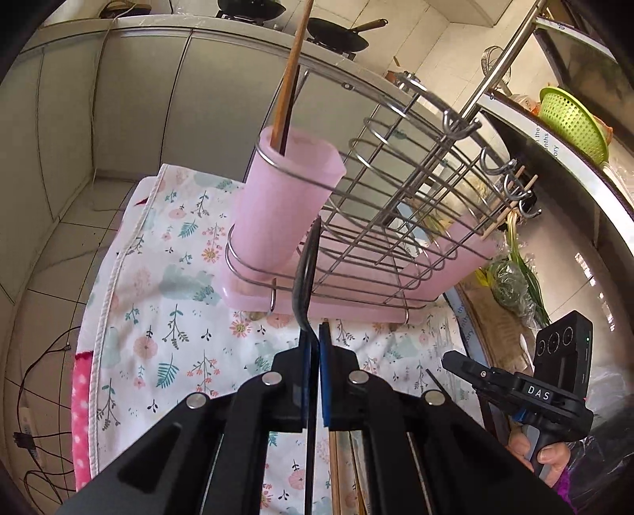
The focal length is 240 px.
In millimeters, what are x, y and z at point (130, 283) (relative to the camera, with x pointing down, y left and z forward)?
(14, 175, 183)

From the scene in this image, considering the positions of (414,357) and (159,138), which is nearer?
(414,357)

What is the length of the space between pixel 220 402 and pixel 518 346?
613 millimetres

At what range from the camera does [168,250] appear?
234 mm

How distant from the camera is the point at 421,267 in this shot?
279mm

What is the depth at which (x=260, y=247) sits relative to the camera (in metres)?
0.187

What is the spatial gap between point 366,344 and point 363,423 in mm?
221

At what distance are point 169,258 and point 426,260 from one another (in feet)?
0.951

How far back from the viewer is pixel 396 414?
0.199 feet

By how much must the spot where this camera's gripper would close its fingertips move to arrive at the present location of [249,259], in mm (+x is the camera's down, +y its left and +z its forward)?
(-43, 55, 69)

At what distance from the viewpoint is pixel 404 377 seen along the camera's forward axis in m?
0.272

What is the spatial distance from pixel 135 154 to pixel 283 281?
40.61 inches

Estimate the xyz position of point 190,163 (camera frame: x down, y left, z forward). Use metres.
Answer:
(-0.451, 0.535, 0.875)

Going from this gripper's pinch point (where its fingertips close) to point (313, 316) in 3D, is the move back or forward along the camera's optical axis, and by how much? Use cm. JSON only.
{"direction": "forward", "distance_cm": 11.8}

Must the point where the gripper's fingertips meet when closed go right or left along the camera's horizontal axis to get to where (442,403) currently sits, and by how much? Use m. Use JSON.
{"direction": "right", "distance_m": 0.041}

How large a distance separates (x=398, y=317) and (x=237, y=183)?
0.283m

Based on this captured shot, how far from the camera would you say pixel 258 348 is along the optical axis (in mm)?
221

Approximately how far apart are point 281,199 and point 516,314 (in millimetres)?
669

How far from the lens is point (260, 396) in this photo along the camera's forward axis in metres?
0.072

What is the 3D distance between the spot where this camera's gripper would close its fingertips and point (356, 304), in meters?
0.144

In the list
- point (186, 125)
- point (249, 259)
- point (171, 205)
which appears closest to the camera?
point (249, 259)

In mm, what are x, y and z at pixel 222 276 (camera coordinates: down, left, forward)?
(7, 88, 222)

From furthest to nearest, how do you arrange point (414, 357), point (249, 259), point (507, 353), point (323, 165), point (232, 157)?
1. point (232, 157)
2. point (507, 353)
3. point (414, 357)
4. point (249, 259)
5. point (323, 165)

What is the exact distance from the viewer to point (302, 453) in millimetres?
174

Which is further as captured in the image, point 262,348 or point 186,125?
point 186,125

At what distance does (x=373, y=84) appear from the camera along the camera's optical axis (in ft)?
2.391

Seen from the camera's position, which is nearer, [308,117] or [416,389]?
[416,389]
